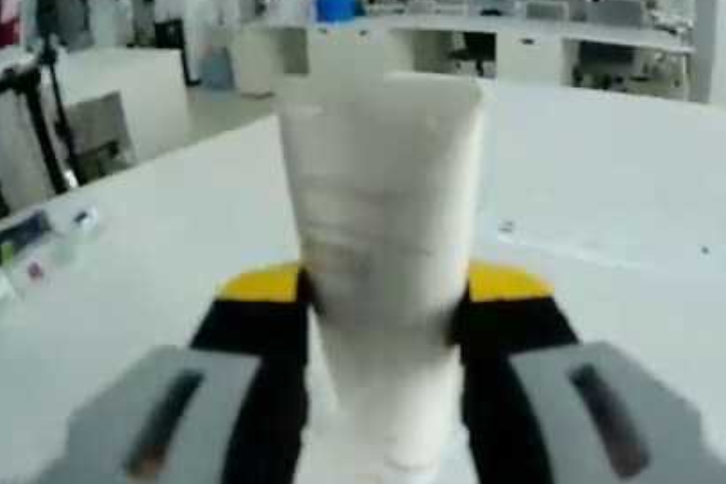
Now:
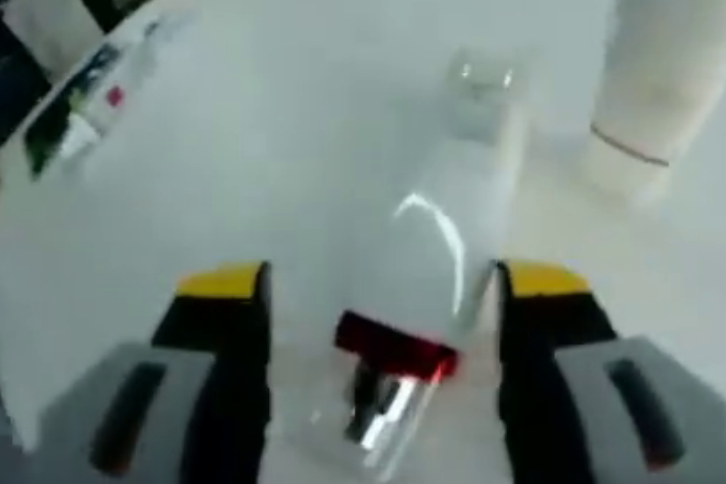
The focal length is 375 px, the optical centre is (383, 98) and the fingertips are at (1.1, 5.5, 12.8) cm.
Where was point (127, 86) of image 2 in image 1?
[47, 267]
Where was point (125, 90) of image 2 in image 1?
[44, 269]
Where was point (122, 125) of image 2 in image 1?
[37, 297]
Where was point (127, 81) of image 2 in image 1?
[47, 262]
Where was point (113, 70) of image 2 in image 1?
[38, 247]
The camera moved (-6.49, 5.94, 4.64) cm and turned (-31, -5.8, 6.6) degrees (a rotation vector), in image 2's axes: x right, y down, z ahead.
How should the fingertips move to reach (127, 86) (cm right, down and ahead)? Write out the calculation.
In image 1: (47, 267)
Lens distortion: too large to triangulate
Depth by eye ≈ 25.7 cm
Right of the camera ≈ -21.2 cm
Down from the camera ≈ -1.0 cm
From the fingertips = (right, down, depth) − fingertips = (-21.2, -1.0, 25.7) − (1.1, 5.5, 12.8) = (-22.3, -6.5, 12.9) cm
Between the fingers? no
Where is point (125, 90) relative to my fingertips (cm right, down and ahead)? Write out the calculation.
In image 1: (44, 269)
Lens distortion: too large to triangulate
Depth by eye ≈ 25.4 cm
Right of the camera ≈ -21.1 cm
Down from the camera ≈ -0.7 cm
From the fingertips = (right, down, depth) − fingertips = (-21.1, -0.7, 25.4) − (1.1, 5.5, 12.8) = (-22.2, -6.2, 12.6) cm
Between the fingers? no
